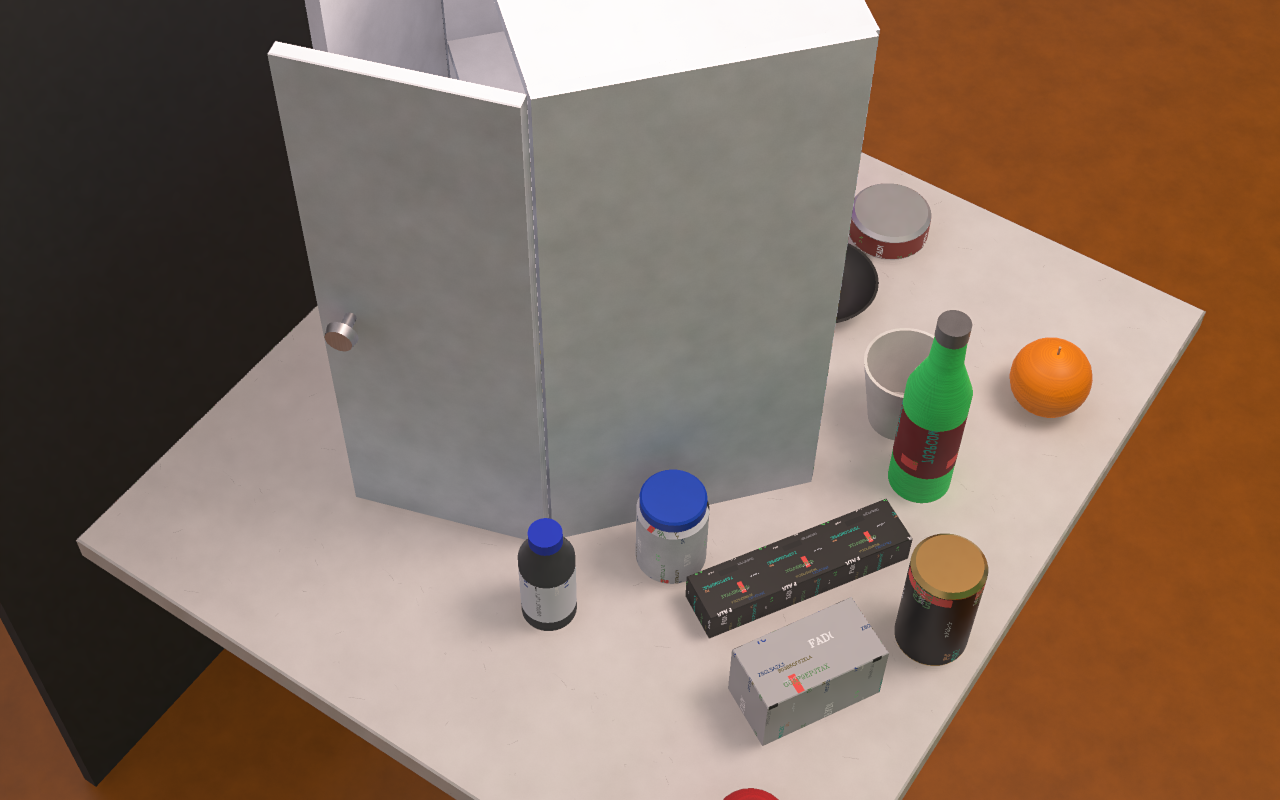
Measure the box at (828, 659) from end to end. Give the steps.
Actual size ~ 13.4 cm
Edge pixels: (737, 702), (878, 637)
Size in the image = sqrt((878 - 737)**2 + (702 - 637)**2) = 155 px
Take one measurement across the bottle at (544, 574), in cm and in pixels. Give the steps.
Actual size ~ 4.8 cm
Edge pixels: (519, 575), (575, 573)
Size in the image = sqrt((575 - 519)**2 + (575 - 573)**2) = 56 px
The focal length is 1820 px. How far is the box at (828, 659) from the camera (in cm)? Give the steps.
Distance = focal length * actual size / size in the image = 1820 * 13.4 / 155 = 157.3 cm
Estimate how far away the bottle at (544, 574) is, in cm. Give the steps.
Distance = focal length * actual size / size in the image = 1820 * 4.8 / 56 = 156.0 cm
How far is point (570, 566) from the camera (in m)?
1.581
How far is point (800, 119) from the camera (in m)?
1.346
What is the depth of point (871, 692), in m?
1.599
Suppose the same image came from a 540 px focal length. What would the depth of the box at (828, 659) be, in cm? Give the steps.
Distance = focal length * actual size / size in the image = 540 * 13.4 / 155 = 46.7 cm
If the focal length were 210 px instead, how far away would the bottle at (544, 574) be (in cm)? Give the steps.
Distance = focal length * actual size / size in the image = 210 * 4.8 / 56 = 18.0 cm
